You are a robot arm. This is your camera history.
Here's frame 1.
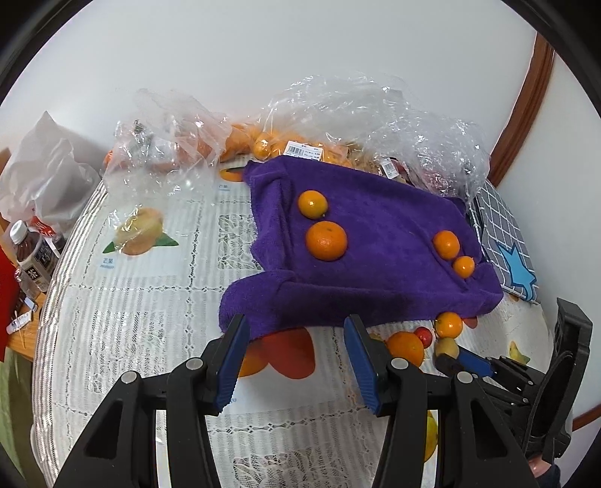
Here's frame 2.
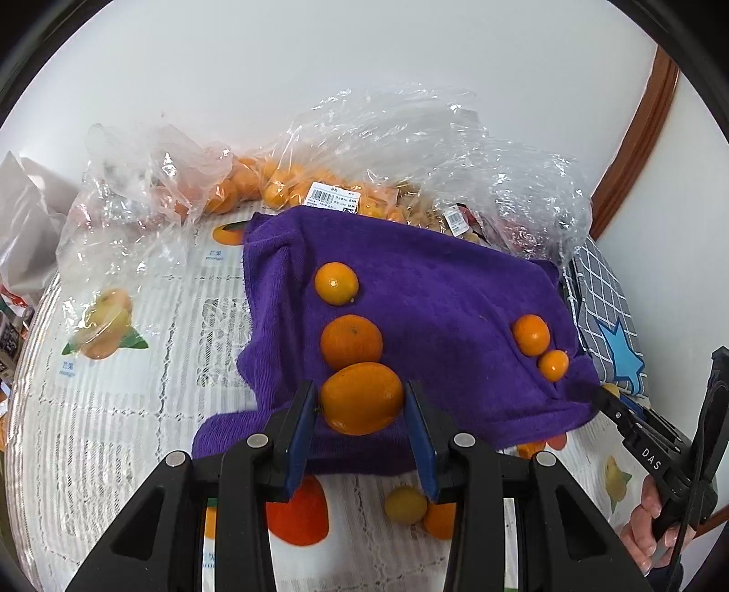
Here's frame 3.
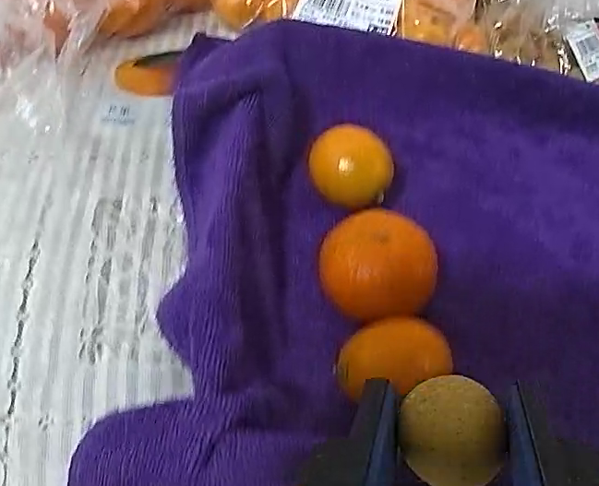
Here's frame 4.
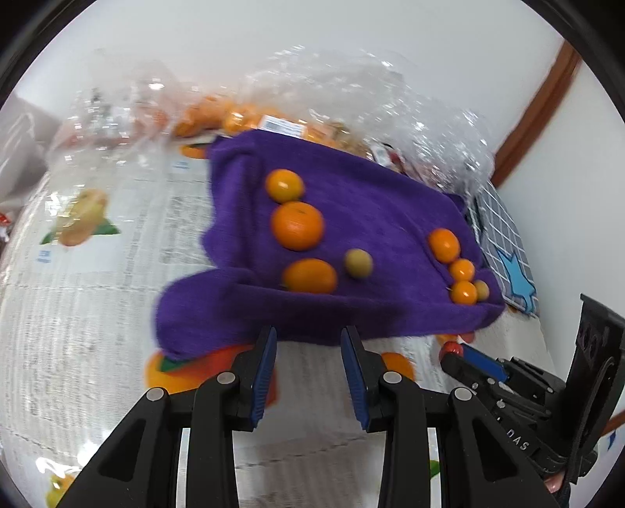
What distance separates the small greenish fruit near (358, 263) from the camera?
19 centimetres.
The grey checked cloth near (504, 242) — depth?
38 centimetres.
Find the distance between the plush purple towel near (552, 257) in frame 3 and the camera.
23 centimetres.
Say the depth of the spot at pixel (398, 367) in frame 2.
21 centimetres.
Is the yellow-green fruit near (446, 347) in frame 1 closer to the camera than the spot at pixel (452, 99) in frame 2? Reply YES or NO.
YES.
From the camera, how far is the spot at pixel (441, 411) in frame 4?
6 centimetres.
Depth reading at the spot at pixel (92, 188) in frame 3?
23 centimetres.
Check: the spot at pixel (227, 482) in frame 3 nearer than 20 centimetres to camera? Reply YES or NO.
YES.
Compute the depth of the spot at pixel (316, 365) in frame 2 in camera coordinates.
19 centimetres.
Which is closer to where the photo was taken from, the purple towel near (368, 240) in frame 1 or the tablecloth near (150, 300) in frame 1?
The tablecloth.
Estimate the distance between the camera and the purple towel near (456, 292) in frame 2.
28 centimetres.
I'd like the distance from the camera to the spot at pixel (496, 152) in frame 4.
49 centimetres.
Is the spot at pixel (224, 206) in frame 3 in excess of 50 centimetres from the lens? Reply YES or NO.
NO.
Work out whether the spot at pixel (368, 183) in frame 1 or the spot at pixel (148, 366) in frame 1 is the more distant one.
The spot at pixel (368, 183) in frame 1.
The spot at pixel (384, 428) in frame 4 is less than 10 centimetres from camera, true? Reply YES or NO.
YES.
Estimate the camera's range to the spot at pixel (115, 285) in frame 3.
21 centimetres.
